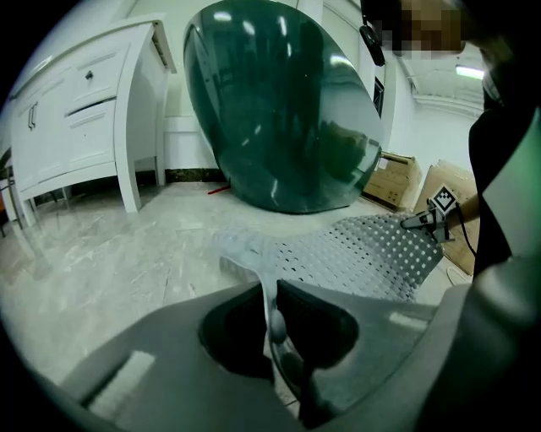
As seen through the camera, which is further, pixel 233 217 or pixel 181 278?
pixel 233 217

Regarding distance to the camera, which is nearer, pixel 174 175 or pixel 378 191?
pixel 174 175

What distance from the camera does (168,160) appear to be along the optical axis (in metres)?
0.64

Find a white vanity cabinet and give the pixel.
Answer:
(76,110)

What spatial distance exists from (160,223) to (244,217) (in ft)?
0.93

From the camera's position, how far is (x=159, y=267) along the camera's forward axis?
19.7 cm

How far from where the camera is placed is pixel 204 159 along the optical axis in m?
0.74

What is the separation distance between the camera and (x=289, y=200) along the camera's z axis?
1.572ft

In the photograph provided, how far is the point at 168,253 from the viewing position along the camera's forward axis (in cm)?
23.6

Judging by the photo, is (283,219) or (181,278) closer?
(181,278)

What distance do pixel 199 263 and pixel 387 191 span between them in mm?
1526

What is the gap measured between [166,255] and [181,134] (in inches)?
30.85

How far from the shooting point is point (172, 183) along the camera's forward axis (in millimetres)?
697

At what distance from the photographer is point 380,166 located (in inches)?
39.56

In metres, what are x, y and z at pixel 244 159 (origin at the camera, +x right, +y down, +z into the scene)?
(-0.096, -0.198, 0.405)

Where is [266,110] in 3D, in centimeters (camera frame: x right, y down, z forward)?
(-1.6, -27.9, 27.4)

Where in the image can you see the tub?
(278, 101)

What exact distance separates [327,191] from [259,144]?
1.100 feet

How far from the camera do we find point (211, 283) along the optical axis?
0.20m
